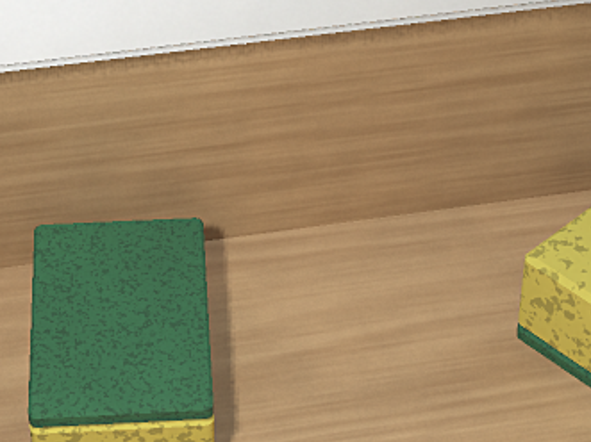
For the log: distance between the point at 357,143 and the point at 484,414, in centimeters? 10.9 centimeters
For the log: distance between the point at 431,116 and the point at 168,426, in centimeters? 15.8 centimeters
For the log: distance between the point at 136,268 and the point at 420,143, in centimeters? 11.8 centimeters
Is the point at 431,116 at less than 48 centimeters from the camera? No
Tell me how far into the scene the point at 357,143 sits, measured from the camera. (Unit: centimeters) 72.7 centimeters
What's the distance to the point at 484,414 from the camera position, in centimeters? 68.4 centimeters
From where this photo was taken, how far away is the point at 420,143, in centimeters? 73.3 centimeters
